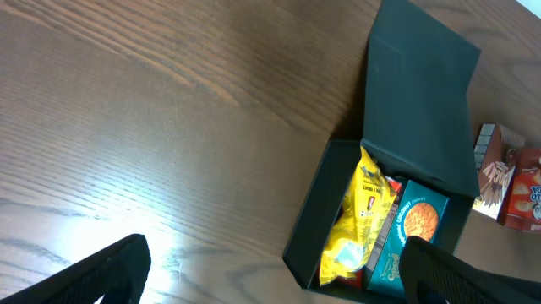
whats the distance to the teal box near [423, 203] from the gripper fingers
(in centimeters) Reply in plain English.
The teal box near [423, 203] lies roughly 36.0cm from the fingertips.
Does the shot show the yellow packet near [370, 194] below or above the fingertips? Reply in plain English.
The yellow packet near [370, 194] appears above the fingertips in the shot.
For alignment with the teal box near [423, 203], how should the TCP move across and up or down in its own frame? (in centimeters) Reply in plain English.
The alignment correction needed for the teal box near [423, 203] in the tool frame is 21.2cm to the right and 16.1cm down.
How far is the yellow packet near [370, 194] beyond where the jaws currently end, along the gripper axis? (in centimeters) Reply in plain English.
Counting only the direction the gripper points, the yellow packet near [370, 194] is ahead of the jaw tips by 19.8cm.
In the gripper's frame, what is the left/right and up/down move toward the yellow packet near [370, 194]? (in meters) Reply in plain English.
To line the gripper up with the yellow packet near [370, 194] in its own frame, it should move 0.116m to the right and 0.114m down.
